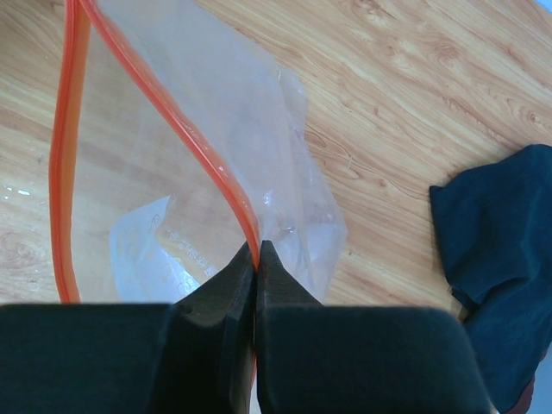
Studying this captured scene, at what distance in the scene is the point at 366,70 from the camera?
383 millimetres

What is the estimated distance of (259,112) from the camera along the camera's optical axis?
0.356 m

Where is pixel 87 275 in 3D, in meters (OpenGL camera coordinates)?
(-0.168, -0.064, -0.301)

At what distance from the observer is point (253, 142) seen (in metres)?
0.354

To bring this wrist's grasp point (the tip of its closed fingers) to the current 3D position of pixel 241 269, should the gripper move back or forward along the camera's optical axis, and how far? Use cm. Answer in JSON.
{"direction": "back", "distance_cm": 4.4}

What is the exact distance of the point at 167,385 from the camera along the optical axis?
0.034 metres

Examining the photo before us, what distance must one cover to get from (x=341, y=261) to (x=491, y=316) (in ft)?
0.579

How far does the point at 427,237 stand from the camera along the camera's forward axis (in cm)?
39.8

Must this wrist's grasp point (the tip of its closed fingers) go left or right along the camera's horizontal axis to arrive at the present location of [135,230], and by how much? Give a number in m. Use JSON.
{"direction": "left", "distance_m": 0.123}

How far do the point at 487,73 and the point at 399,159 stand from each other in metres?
0.182

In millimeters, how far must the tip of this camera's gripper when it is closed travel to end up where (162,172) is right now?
207

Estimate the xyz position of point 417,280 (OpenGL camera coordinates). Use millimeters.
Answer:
(170, -89, -392)

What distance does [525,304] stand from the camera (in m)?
0.365

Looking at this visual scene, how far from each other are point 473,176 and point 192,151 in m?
0.324

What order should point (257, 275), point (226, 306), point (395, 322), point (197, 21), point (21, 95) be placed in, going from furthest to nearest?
point (197, 21) > point (21, 95) > point (257, 275) > point (226, 306) > point (395, 322)

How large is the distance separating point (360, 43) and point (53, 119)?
32.7cm

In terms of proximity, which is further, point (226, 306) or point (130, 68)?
point (130, 68)

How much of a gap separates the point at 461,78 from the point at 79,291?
493mm

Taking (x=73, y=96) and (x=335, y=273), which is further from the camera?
(x=335, y=273)

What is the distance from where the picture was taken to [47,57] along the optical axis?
295 mm

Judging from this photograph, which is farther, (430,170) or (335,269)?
(430,170)

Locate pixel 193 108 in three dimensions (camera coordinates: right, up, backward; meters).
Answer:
(-0.081, 0.098, -0.341)

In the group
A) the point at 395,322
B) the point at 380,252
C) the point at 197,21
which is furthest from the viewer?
the point at 380,252

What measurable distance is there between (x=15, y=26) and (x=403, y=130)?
1.306ft

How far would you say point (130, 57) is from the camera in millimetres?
326

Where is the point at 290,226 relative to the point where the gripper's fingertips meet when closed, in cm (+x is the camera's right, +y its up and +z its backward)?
(2.4, -0.3, -20.7)

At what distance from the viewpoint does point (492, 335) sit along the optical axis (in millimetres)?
381
